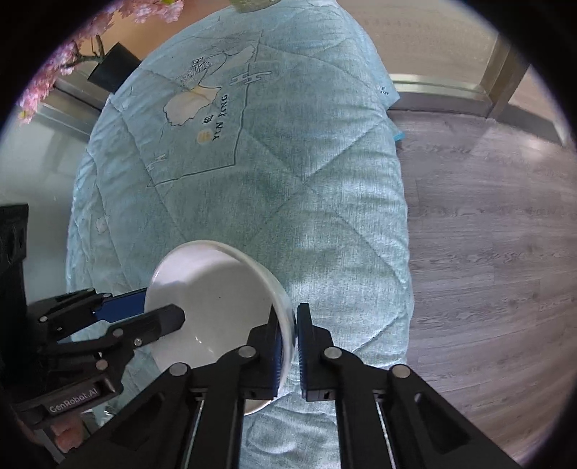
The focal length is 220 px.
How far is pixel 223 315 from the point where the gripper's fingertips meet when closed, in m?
0.045

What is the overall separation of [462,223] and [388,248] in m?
0.582

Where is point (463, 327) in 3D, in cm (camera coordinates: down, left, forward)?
(22.6, -50.1, 46.5)

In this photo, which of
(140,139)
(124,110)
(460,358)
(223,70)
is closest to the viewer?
(223,70)

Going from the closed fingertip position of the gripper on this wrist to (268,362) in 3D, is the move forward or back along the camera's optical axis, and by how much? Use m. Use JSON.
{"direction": "back", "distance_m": 0.058}

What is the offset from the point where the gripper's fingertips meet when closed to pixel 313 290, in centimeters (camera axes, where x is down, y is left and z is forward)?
(-1.1, -1.3, 0.7)

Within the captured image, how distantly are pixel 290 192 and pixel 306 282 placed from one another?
6.1 cm

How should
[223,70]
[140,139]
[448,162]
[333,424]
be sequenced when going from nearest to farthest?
[333,424], [223,70], [140,139], [448,162]

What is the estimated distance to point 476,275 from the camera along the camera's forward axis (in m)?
0.469

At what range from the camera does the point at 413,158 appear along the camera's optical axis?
55.4 centimetres

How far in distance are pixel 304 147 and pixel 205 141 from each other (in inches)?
3.87

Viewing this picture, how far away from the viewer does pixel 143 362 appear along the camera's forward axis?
0.183 m

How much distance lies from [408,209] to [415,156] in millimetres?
174

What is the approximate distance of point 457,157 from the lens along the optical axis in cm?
50.9

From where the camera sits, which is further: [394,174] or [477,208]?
[477,208]

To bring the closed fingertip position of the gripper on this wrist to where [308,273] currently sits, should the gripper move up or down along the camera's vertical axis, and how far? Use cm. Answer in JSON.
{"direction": "up", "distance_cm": 2.2}

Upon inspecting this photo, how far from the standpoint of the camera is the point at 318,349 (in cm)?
7.8

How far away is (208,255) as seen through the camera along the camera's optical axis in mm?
123

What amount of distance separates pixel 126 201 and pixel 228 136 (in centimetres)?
15.6

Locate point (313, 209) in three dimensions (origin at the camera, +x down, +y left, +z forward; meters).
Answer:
(-0.026, -0.015, 0.142)

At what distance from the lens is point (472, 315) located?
0.460 metres

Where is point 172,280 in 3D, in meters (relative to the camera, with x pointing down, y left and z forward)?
(0.020, 0.074, 0.124)

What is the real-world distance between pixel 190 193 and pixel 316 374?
17.2 centimetres

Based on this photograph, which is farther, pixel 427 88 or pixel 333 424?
pixel 427 88

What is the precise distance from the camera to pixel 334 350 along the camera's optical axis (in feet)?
0.242

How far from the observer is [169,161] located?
0.628 feet
